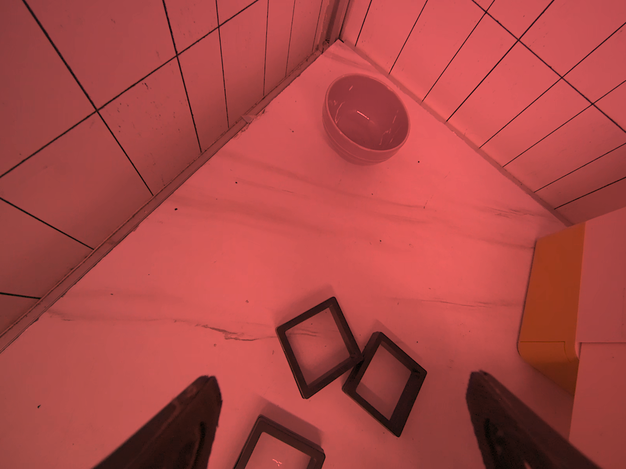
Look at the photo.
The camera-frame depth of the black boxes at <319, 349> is 28.2 centimeters.
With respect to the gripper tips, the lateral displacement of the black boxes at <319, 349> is 1.7 centimeters left.
